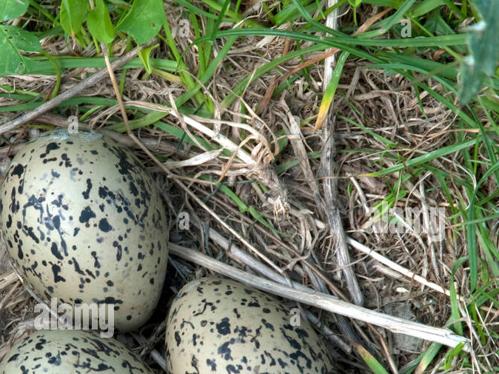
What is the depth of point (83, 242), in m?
0.441
